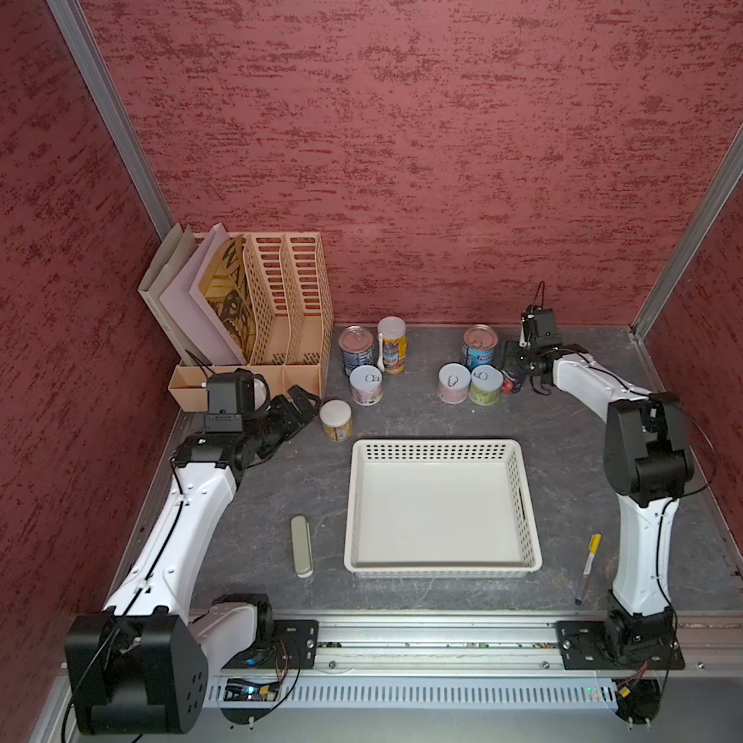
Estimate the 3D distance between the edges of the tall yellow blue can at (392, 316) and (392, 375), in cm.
15.2
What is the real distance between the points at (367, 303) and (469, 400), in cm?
38.6
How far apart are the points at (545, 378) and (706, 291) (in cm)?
52.4
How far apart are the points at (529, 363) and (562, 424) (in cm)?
30.3
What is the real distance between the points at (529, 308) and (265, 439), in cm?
60.4
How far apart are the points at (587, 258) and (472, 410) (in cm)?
47.0
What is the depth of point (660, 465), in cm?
57.8
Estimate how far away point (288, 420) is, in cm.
72.5
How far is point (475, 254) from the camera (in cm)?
109.0
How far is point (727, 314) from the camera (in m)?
0.944
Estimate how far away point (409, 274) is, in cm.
113.8
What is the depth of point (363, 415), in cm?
105.5
